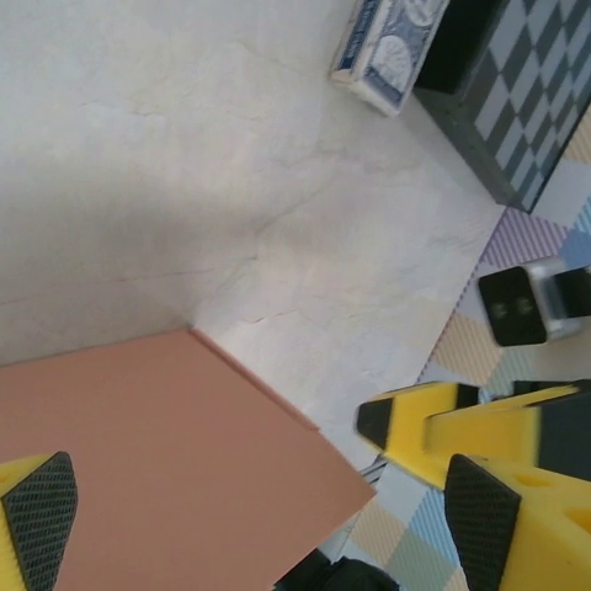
Distance from the claw tips to the box located at column 116, row 456 is estimated at 0.113 m.
